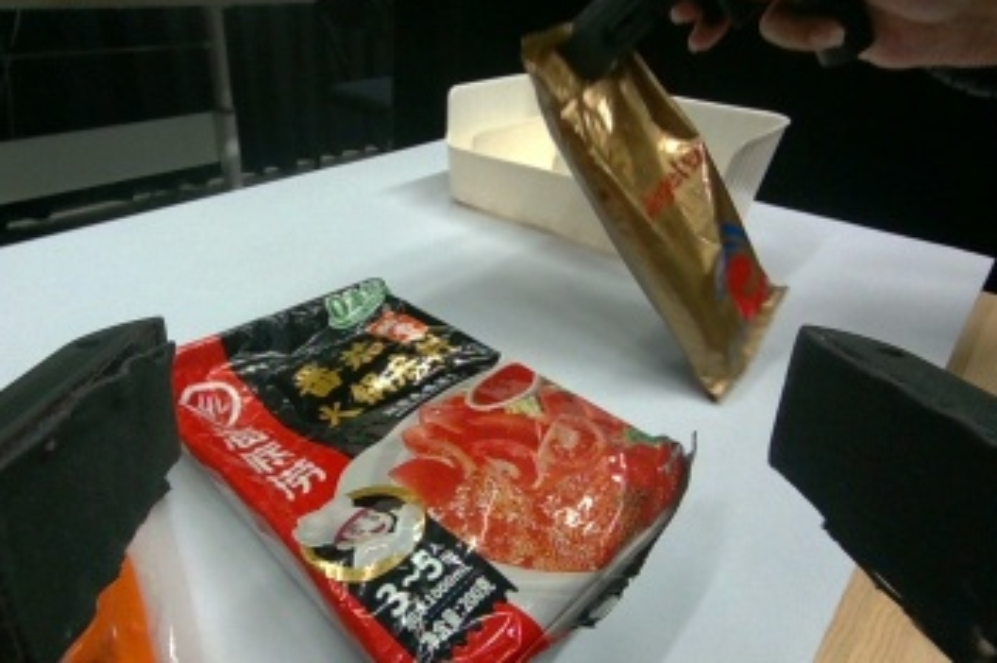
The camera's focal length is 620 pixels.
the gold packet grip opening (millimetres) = 61
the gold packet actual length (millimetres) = 187
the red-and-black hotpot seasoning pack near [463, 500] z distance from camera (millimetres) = 192
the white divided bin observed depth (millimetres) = 472
